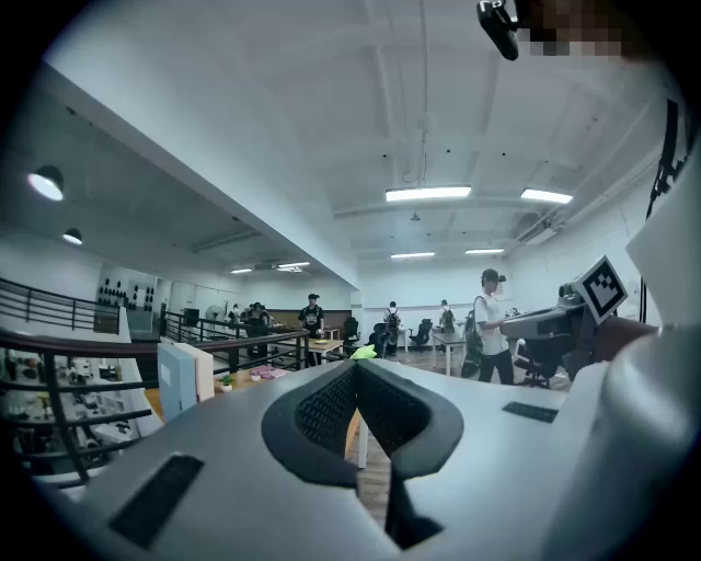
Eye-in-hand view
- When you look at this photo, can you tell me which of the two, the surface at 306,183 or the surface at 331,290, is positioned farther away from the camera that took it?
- The surface at 331,290.
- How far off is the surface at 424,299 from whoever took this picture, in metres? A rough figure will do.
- ~5.4 m.
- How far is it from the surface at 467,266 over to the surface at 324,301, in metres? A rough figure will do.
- ~5.4 m.
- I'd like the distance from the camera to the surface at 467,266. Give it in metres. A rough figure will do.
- ~5.4 m.
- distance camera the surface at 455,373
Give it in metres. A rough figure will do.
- ~2.8 m.
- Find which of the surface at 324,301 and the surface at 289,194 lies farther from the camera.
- The surface at 324,301.
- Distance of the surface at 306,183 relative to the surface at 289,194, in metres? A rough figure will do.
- ~0.6 m.
